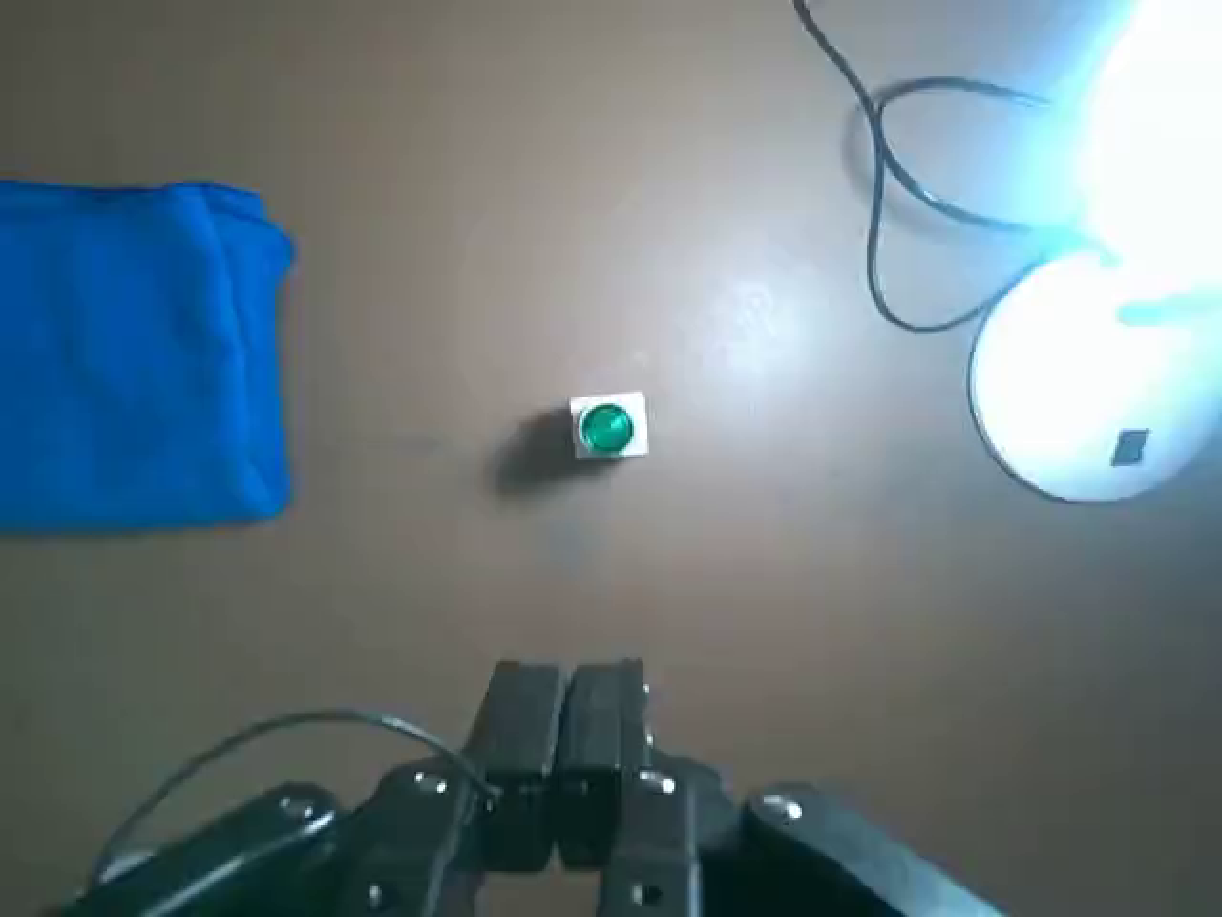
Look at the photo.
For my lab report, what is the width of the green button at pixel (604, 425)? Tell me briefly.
The real-world width of the green button at pixel (604, 425) is close to 2cm.

